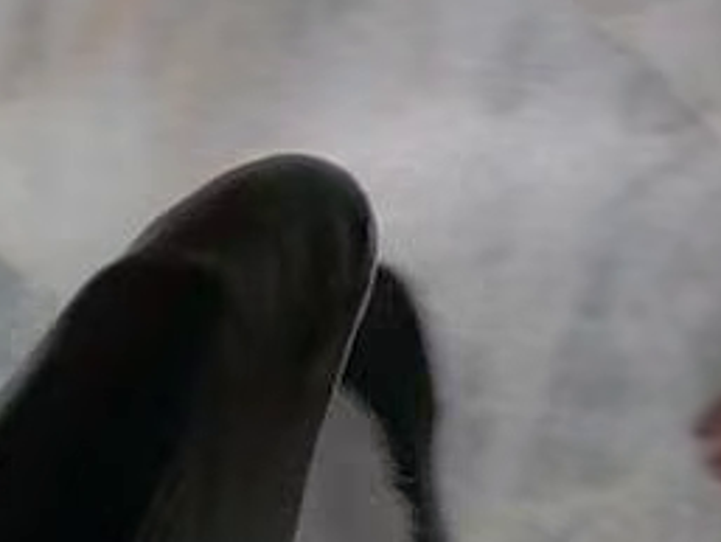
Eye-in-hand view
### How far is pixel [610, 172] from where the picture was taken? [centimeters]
64

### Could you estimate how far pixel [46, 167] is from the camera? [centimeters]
68

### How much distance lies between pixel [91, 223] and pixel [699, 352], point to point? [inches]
14

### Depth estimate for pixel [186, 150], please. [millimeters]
668

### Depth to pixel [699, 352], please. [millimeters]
648

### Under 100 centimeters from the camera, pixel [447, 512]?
Yep.

